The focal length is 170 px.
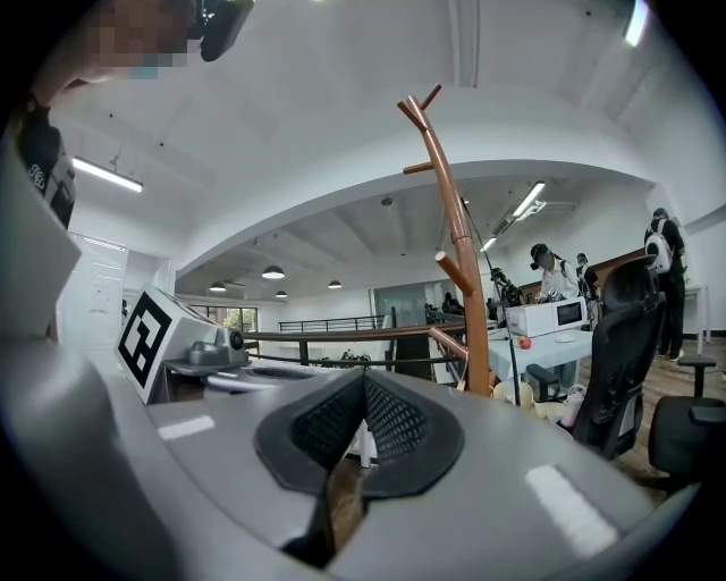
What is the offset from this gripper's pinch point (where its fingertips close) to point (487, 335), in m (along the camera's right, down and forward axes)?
(0.197, 0.024, 0.125)

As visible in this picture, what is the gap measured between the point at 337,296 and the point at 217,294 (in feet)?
14.446

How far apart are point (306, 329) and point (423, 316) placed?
4.436 meters

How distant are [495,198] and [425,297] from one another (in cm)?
378.1

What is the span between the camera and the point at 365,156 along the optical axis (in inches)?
50.53

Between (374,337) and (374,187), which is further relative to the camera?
(374,187)

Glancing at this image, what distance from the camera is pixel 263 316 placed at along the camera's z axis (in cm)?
667.3

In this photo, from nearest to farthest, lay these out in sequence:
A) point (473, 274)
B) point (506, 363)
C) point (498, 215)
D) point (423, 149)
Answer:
1. point (473, 274)
2. point (506, 363)
3. point (423, 149)
4. point (498, 215)

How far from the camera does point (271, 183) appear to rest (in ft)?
5.257

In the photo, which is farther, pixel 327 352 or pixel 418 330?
pixel 327 352

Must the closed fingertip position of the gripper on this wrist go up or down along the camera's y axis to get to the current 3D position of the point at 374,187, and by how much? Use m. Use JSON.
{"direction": "up", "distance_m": 0.875}

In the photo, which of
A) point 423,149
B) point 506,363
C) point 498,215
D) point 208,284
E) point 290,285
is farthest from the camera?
point 290,285

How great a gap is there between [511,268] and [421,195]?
14.853ft

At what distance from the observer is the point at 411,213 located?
12.951ft

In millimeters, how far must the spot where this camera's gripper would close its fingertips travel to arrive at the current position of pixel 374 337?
1053

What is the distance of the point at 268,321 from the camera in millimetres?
6650

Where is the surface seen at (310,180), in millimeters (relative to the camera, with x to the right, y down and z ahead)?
(-532, -998, 1421)

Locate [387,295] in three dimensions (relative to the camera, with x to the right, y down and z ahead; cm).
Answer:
(74.7, 32.0, 610.0)

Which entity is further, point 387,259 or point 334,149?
point 387,259

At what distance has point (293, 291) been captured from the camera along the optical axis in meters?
6.735

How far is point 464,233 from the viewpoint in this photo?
0.257 metres

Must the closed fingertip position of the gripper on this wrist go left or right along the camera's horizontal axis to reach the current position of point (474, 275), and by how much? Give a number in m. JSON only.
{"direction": "right", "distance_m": 0.177}

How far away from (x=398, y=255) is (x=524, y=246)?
4123 millimetres

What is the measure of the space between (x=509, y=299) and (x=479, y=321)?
8.261 feet

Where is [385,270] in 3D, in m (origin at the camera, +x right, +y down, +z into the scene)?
(0.649, -0.566, 5.955)

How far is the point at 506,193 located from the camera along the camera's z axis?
290.9cm

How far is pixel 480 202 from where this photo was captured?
11.010 feet
